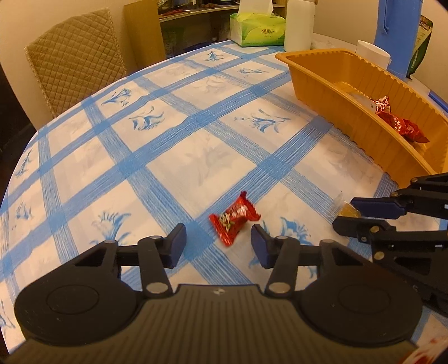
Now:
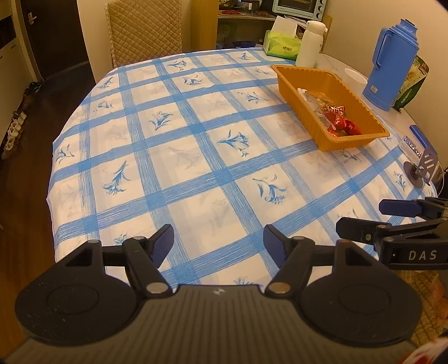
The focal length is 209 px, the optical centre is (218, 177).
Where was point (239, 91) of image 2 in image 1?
[236, 115]
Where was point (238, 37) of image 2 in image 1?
[187, 42]
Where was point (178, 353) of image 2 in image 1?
on the gripper
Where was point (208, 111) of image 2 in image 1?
[199, 183]
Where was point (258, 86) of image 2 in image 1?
[260, 97]
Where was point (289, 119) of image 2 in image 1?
[340, 147]
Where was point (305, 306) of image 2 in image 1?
on the gripper
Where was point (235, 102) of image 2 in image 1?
[240, 141]
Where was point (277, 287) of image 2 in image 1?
on the gripper
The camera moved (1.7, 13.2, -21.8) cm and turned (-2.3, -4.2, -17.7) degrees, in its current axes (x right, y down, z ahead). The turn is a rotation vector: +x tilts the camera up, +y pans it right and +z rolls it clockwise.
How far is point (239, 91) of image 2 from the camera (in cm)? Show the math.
Same point in image 1: (236, 115)
Lens distortion: too large to triangulate
Estimated depth ≈ 48.2 cm
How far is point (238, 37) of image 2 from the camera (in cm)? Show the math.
Same point in image 1: (187, 42)
Lens distortion: too large to triangulate
Estimated depth ≈ 131.6 cm
